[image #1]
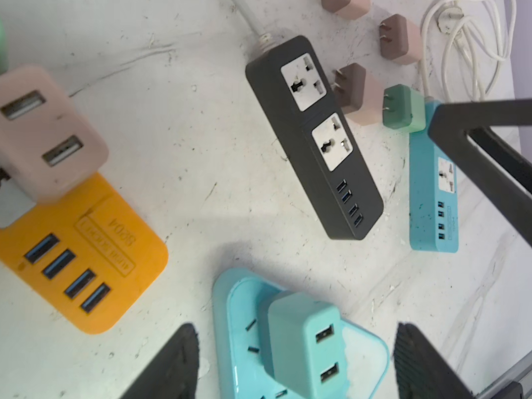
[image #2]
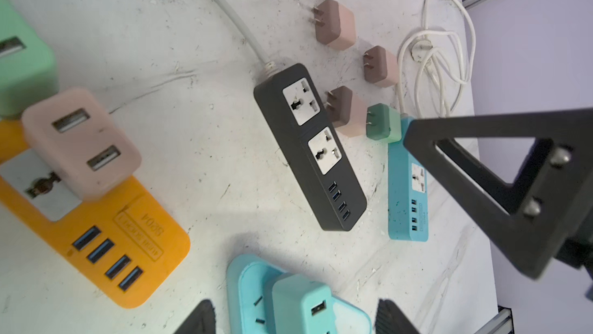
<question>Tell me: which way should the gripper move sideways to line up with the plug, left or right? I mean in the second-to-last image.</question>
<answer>left</answer>
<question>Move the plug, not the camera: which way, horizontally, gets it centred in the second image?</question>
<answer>right</answer>
